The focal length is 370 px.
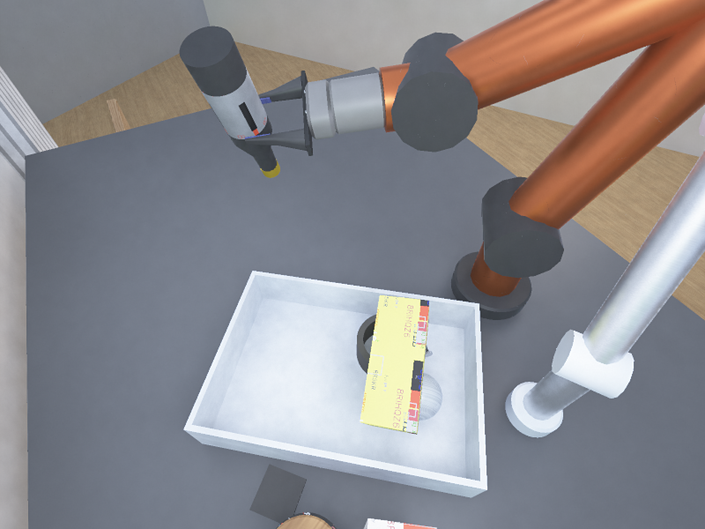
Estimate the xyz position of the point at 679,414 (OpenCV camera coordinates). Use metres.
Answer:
(0.494, 0.227, 0.557)

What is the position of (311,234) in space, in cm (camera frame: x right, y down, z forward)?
(-8.7, -6.3, 78.5)

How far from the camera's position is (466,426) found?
535 mm

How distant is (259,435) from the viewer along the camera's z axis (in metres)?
0.536

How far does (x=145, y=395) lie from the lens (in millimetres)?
574

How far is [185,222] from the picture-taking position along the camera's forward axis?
80.8cm

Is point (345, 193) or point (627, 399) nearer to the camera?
point (627, 399)

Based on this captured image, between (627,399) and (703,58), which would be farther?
(627,399)

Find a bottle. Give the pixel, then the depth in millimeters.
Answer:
(229, 91), 422 millimeters

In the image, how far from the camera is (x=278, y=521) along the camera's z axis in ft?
1.545

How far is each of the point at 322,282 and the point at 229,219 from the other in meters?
0.323

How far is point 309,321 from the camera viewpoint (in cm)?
65.2

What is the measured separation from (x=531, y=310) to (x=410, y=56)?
0.473 metres

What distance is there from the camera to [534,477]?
50.5 centimetres

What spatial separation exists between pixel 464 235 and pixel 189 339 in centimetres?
57.2

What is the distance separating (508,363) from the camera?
0.607 m

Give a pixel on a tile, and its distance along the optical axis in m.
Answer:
(278, 494), 0.490 m

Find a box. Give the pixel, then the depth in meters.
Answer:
(397, 365), 0.441 meters

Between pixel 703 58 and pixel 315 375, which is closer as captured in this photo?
pixel 703 58

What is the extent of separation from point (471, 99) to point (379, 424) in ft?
1.280
